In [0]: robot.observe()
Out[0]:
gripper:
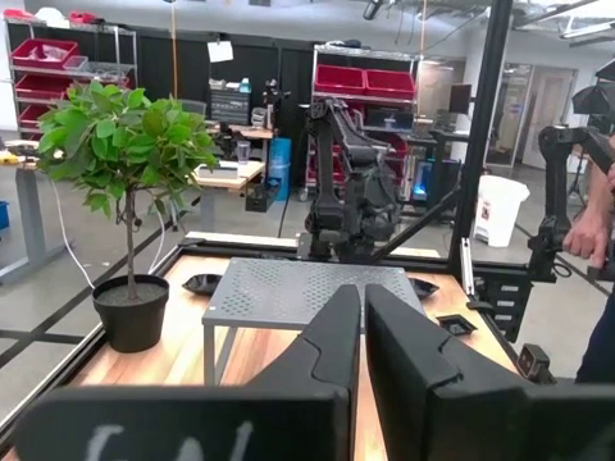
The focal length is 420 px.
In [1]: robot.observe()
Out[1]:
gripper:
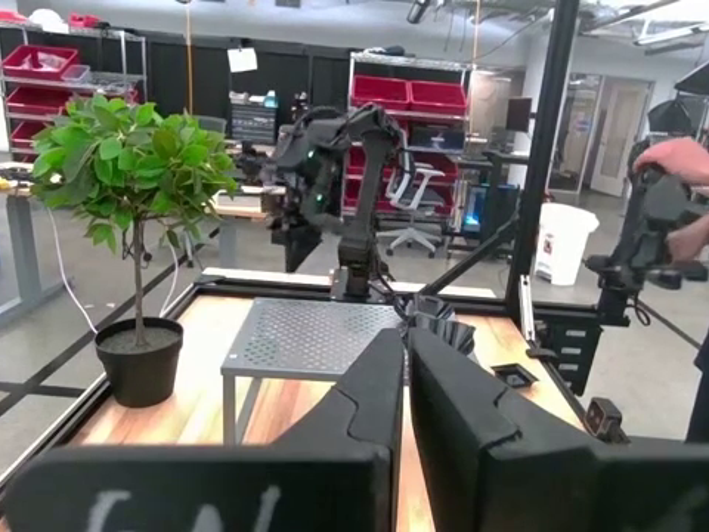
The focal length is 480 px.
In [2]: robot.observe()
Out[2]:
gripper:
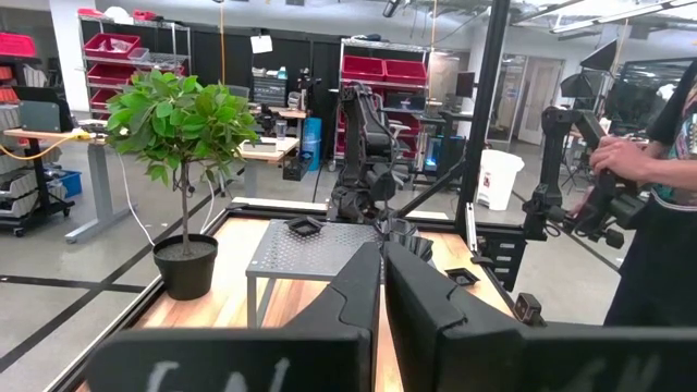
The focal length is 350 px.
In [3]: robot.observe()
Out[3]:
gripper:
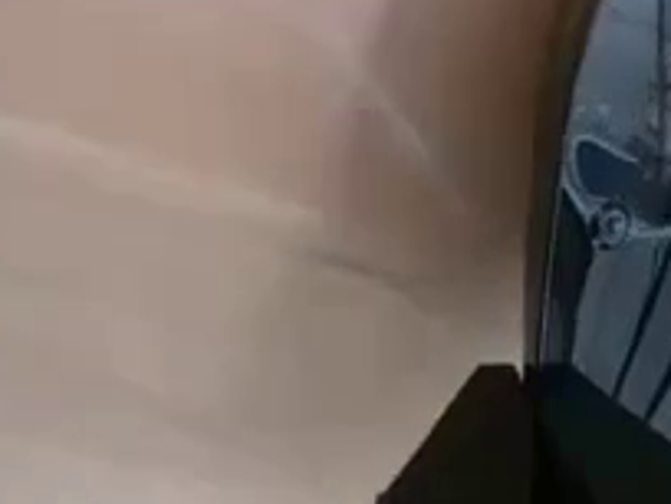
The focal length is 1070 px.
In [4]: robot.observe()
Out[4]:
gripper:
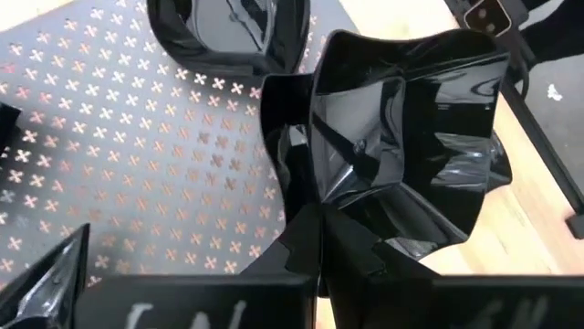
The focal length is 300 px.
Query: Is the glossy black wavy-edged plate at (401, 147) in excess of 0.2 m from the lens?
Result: No
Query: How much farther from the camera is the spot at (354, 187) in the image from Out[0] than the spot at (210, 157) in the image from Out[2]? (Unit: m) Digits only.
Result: 0.26
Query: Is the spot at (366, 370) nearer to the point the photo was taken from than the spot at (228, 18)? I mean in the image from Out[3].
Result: No
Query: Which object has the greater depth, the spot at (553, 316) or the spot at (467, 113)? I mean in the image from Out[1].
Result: spot at (467, 113)
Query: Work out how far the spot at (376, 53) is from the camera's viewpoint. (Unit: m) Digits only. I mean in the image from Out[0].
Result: 4.46
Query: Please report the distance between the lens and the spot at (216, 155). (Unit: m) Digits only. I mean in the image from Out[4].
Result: 0.17
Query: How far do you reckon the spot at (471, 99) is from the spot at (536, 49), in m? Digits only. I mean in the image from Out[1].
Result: 0.81
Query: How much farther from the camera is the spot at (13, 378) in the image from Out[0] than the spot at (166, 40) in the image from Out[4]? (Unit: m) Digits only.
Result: 1.67
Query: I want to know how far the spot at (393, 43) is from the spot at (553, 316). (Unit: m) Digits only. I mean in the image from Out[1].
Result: 4.14
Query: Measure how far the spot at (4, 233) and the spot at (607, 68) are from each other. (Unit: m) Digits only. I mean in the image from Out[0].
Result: 6.31
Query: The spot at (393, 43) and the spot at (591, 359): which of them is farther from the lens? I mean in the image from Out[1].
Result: spot at (393, 43)
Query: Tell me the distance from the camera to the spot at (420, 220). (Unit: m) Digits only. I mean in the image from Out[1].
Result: 4.30
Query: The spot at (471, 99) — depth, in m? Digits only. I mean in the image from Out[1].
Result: 4.55
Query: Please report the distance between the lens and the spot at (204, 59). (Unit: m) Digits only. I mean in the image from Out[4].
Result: 0.16
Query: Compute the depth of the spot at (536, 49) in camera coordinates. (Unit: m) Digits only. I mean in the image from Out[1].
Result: 4.56
